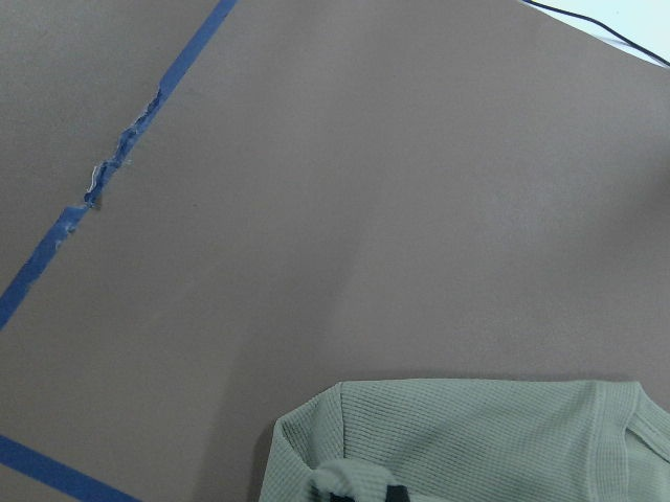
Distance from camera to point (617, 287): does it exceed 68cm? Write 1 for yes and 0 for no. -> 0
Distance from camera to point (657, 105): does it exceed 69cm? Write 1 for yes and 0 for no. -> 0
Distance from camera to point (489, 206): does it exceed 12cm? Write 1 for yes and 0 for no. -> 1
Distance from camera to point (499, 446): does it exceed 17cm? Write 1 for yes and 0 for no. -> 1
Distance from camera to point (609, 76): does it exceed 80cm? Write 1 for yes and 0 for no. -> 0
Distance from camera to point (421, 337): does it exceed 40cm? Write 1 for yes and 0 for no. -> 0
